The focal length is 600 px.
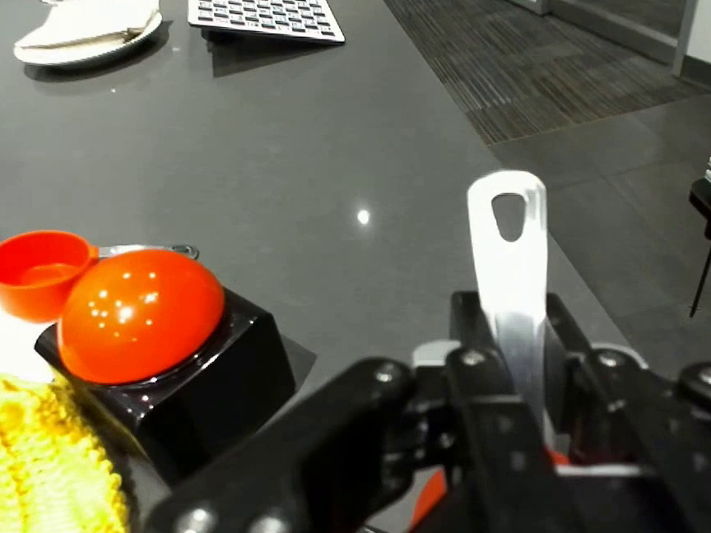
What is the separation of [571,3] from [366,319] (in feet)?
9.85

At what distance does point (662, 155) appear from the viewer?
1.99 metres

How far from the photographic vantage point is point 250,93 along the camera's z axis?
0.74 meters

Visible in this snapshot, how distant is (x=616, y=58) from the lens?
8.439ft

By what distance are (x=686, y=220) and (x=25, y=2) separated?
1.72m

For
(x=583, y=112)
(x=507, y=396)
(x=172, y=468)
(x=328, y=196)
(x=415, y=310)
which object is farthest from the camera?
(x=583, y=112)

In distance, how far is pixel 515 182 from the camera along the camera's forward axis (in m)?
0.16

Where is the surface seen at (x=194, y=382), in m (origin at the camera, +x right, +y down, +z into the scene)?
(-0.082, 0.059, 0.316)

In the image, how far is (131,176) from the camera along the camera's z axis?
0.63 meters

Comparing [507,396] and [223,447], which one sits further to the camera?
[223,447]

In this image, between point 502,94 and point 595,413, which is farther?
point 502,94

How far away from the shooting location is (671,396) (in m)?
0.11

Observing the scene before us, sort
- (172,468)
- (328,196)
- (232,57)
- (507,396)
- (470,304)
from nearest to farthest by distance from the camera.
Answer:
(507,396) → (470,304) → (172,468) → (328,196) → (232,57)

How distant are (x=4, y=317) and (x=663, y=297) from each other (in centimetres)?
151.2

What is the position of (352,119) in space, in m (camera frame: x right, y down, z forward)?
(-0.002, -0.160, 0.662)

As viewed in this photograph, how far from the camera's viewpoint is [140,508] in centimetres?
34.4

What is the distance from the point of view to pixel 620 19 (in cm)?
265.1

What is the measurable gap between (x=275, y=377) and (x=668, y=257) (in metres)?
1.57

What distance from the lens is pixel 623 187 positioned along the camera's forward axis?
6.215 ft

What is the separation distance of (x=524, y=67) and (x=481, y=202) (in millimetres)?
2743

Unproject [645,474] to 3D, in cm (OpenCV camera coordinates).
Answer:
(4.5, 3.3, 9.1)

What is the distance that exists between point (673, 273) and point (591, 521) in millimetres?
1724

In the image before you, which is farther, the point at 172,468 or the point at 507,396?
the point at 172,468
